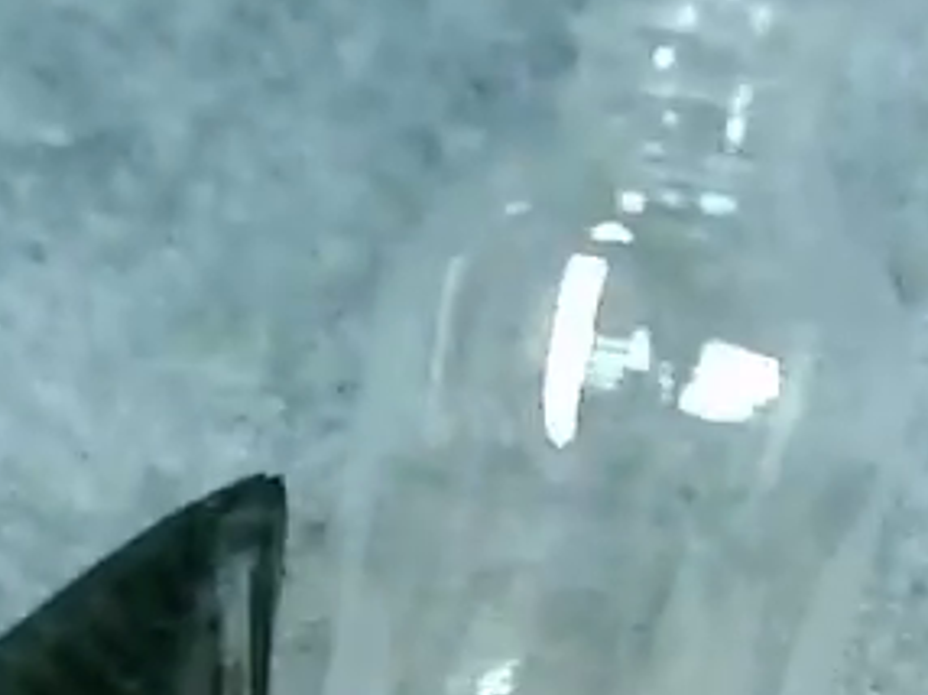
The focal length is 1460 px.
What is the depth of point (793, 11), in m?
0.122
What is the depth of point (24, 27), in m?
0.125
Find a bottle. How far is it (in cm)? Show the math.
Pixel: (624, 446)
Opposite edges: (352, 442), (871, 560)
Size in the image = √((871 − 352)² + (560 − 442)²) = 532 px
Physical size ≈ 5.3 cm
Depth = focal length × physical size ÷ size in the image = 1460 × 5.3 ÷ 532 = 14.5 cm
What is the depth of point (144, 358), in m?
0.138
